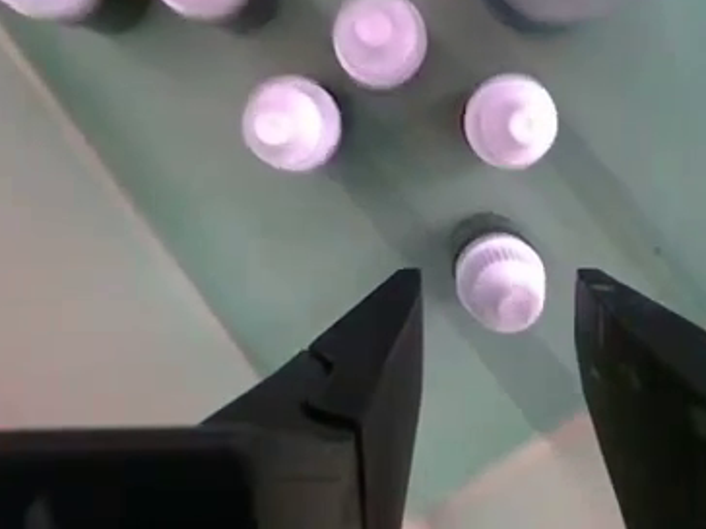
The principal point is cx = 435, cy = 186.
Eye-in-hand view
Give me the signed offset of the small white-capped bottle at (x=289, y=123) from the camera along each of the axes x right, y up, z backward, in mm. (-28, 12, -113)
